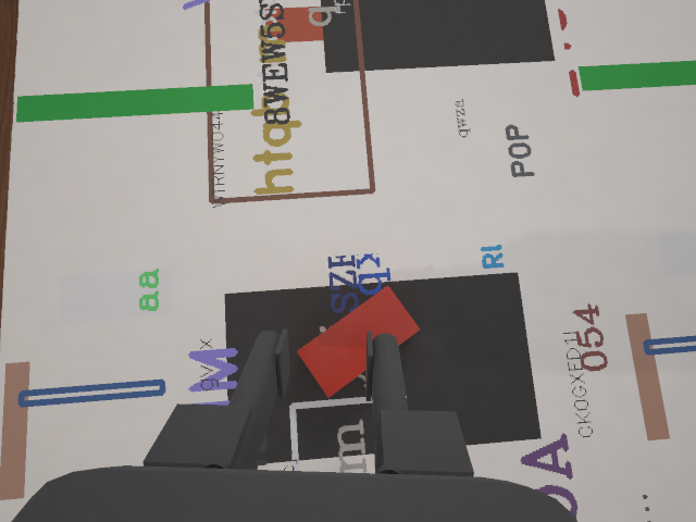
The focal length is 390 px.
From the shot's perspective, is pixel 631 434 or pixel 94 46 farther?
pixel 94 46

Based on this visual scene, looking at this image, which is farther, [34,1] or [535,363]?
[34,1]

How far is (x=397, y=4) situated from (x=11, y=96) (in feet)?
3.53

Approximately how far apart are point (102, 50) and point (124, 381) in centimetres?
16.8

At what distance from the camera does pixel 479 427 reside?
0.593ft

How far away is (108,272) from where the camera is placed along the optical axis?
7.36 inches

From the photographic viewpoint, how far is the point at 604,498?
178 mm

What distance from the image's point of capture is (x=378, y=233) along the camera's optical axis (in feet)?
0.64

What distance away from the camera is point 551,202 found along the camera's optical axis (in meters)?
0.20

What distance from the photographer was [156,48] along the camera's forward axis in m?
0.20

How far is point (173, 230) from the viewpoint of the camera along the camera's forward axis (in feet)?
0.63

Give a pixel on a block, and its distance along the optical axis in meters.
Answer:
[348, 340], 0.165 meters

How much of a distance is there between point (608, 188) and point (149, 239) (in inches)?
9.05

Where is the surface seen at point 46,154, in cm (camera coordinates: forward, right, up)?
(19.5, -14.9, 5.2)

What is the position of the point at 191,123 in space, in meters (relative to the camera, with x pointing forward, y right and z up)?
(0.199, -0.079, 0.070)

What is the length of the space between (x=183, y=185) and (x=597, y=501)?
243 millimetres

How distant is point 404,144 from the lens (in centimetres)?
20.1
